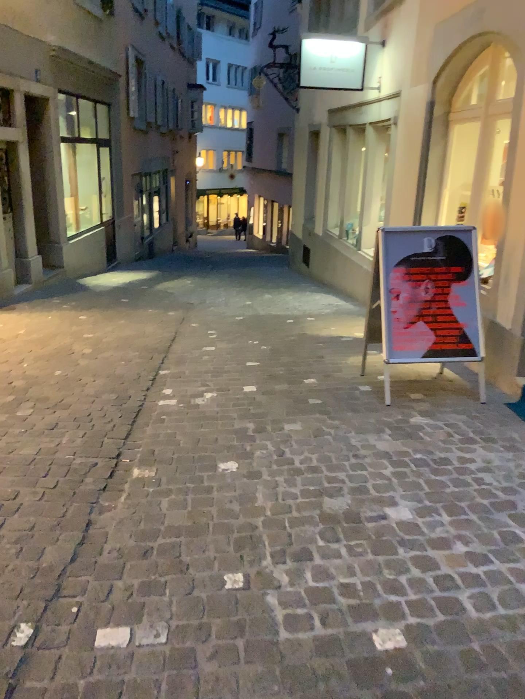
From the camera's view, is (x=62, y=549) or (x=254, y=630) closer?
(x=254, y=630)

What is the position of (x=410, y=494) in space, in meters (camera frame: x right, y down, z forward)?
(0.65, 0.67, 2.55)

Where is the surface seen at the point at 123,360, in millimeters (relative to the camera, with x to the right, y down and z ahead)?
(-1107, 149, 4648)

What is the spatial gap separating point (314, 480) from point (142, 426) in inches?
45.8

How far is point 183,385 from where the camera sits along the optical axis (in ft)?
13.4

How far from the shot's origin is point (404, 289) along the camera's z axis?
12.2 feet

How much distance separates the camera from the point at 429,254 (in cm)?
377

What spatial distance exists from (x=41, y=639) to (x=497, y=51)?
14.7ft

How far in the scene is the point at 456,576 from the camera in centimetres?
201

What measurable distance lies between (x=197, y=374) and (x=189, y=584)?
2.43 meters

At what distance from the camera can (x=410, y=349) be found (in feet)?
12.0

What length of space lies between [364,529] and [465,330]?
2186 millimetres

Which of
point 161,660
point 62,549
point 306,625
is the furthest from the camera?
point 62,549

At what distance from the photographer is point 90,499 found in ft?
8.34

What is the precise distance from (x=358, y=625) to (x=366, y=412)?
72.2 inches

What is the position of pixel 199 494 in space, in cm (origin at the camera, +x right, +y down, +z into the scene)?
(-28, 68, 259)

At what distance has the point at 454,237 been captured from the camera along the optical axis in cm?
379

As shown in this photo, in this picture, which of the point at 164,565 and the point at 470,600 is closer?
the point at 470,600

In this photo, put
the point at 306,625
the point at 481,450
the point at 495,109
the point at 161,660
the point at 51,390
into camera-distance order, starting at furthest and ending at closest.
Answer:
the point at 495,109 > the point at 51,390 > the point at 481,450 > the point at 306,625 > the point at 161,660

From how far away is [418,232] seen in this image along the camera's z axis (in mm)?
3797

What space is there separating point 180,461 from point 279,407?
3.03ft

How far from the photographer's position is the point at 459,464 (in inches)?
111

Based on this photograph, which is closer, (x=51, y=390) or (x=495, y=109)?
(x=51, y=390)
